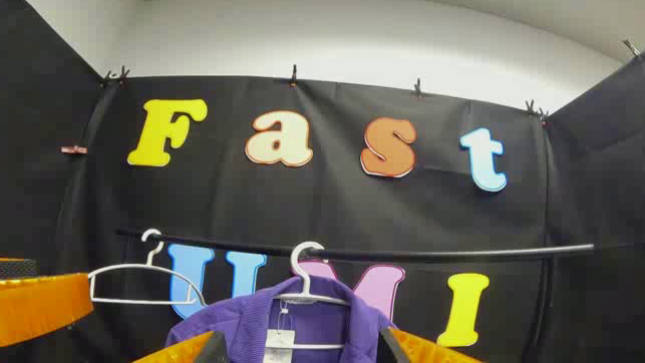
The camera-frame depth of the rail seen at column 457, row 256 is 392 mm.
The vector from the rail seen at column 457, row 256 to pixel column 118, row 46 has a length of 2280 mm.
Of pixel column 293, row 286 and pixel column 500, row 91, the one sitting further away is pixel column 500, row 91.
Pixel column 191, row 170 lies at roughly 1019 mm from the camera.
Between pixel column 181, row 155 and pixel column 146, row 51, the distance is 1173 mm.
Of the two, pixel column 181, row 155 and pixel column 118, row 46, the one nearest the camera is pixel column 181, row 155.
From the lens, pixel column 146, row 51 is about 1632 mm away.
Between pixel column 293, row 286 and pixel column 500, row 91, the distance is 1787 mm.
